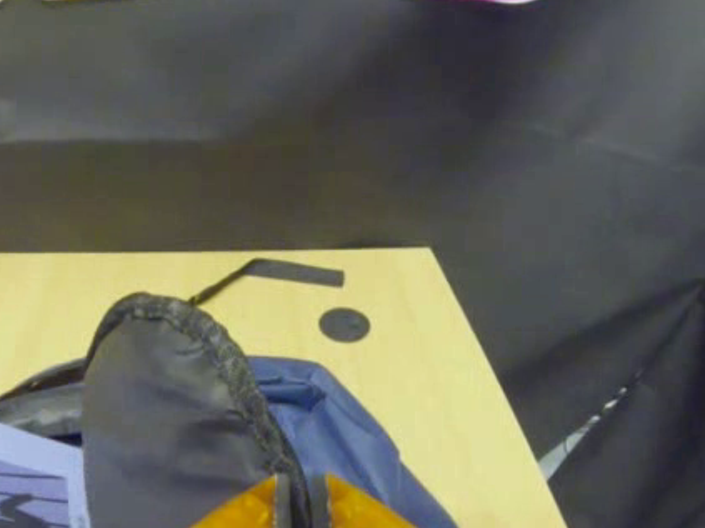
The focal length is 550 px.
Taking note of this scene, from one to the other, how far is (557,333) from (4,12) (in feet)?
2.882

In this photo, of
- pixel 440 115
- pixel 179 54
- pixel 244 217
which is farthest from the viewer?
pixel 244 217

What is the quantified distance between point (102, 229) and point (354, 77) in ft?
1.250

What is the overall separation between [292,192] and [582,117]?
35.9cm

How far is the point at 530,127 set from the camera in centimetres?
59.3

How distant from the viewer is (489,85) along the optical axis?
56.0cm

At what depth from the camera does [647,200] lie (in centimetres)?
64.4

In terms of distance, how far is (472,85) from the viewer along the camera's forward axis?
0.558 m

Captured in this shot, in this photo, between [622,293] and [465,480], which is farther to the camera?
[622,293]

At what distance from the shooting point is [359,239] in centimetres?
70.8

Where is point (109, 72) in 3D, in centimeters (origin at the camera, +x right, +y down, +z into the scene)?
(-25.2, -23.6, 51.2)

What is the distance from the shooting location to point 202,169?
60.5 centimetres

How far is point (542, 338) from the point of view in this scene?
0.800 meters

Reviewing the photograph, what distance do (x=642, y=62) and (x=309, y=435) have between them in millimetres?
574

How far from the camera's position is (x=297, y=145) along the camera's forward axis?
0.596 metres

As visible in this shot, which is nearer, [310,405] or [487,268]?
[310,405]

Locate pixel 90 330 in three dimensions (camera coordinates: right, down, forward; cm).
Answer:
(-29.2, 8.3, 56.3)
